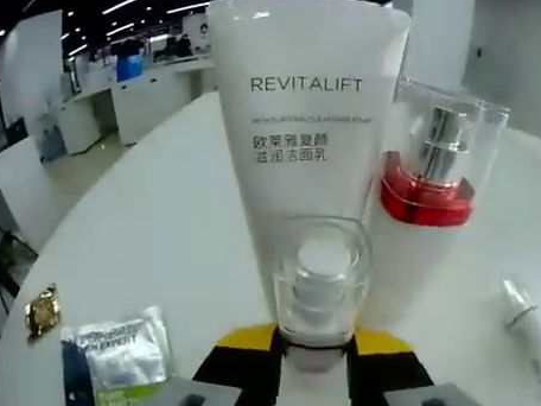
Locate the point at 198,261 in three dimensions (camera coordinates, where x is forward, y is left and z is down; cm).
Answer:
(22.5, 6.9, 5.4)

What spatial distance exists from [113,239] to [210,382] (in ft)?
0.837

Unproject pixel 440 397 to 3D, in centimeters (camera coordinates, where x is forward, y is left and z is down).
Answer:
(4.0, -4.3, 5.3)

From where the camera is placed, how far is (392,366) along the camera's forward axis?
0.063 meters

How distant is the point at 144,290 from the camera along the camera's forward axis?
0.200 meters

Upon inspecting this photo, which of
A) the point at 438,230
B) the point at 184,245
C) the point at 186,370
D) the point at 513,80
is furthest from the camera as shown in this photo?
the point at 513,80

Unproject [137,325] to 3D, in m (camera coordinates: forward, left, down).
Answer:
(0.169, 0.115, 0.097)

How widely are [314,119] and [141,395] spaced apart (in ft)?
0.650

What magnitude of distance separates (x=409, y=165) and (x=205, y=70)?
3213 mm

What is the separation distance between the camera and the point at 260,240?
0.091 m

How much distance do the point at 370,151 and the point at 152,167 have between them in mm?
393

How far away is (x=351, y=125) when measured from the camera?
0.222 feet

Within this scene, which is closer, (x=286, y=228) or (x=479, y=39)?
(x=286, y=228)

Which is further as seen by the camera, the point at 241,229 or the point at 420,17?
the point at 420,17

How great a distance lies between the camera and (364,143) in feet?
0.235

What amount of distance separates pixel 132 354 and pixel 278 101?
0.199 metres

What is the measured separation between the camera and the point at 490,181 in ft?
1.037

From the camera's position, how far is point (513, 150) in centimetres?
45.6

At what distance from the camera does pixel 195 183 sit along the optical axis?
13.25 inches

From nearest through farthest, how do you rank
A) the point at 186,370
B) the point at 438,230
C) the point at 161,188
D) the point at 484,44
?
the point at 438,230, the point at 186,370, the point at 161,188, the point at 484,44

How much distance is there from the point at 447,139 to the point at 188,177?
1.106ft

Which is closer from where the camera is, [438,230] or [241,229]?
[438,230]

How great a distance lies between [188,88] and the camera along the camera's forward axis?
2399mm
